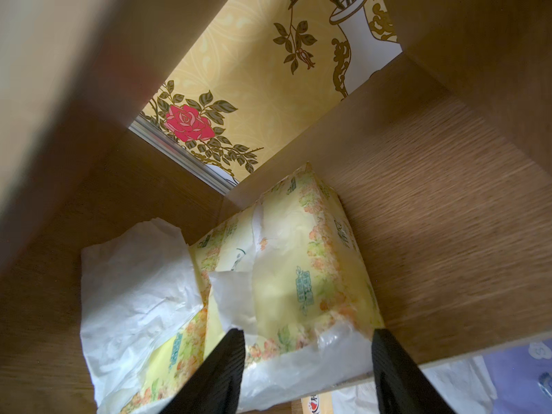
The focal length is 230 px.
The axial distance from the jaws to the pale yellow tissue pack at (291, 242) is 4.7 centimeters.
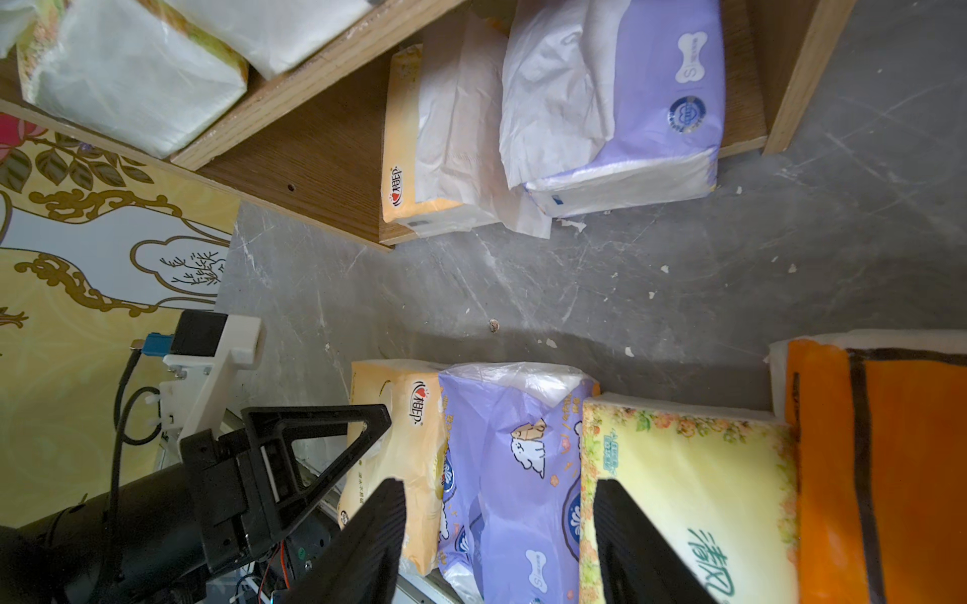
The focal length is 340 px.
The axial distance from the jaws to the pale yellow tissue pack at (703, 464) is 4.8 centimeters.
